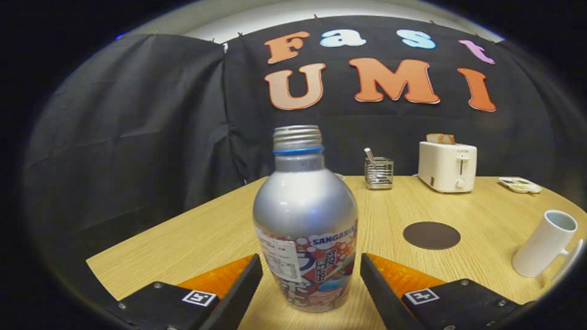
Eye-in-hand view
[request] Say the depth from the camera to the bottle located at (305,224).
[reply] approximately 10.6 cm
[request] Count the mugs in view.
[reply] There is one mug.
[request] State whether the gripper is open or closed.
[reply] open
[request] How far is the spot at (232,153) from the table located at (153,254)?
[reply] approximately 104.9 cm
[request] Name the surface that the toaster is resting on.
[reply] a wooden table
